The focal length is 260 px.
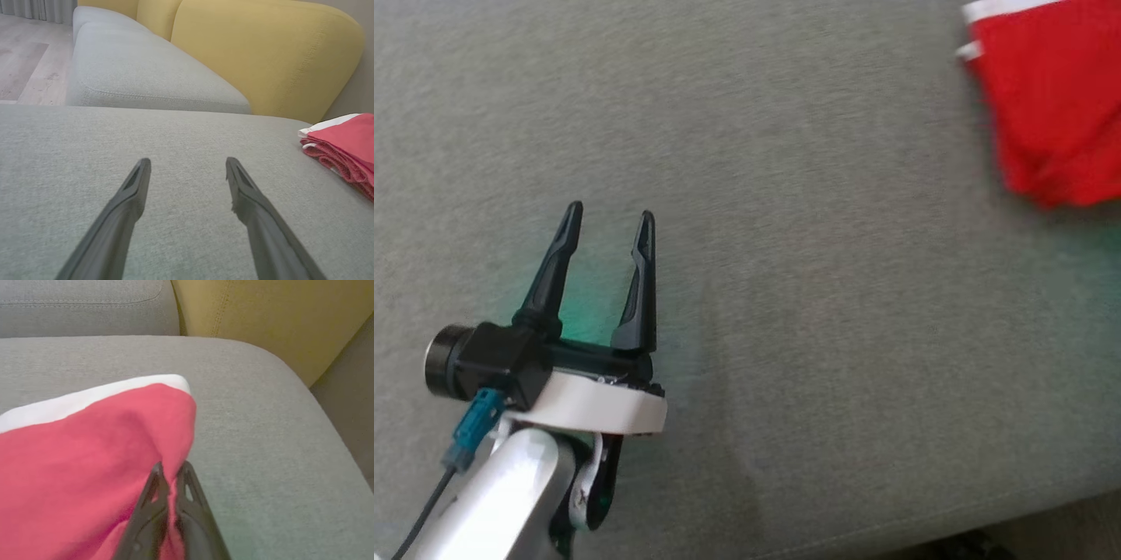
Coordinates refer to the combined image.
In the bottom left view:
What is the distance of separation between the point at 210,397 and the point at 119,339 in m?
0.133

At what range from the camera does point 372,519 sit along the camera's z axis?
0.207 metres

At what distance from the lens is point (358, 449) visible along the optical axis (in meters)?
0.571

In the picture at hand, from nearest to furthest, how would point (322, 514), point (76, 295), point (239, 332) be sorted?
point (322, 514) → point (76, 295) → point (239, 332)

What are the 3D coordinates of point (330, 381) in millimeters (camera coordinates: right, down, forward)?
(316, -83, 595)

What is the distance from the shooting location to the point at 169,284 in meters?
0.465

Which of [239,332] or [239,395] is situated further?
[239,332]

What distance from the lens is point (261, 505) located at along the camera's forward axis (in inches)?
7.52

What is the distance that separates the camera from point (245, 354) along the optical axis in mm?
332

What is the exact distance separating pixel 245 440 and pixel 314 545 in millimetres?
96

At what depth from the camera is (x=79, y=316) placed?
385 millimetres

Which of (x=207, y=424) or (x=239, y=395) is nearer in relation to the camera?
(x=207, y=424)

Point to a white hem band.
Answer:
(64,406)

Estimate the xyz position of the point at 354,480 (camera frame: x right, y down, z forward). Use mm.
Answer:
(149, 54, 231)

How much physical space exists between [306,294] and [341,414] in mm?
308

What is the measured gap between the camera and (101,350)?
28.1 centimetres

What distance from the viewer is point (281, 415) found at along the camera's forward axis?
0.869 feet

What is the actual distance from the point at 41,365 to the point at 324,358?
0.483 metres
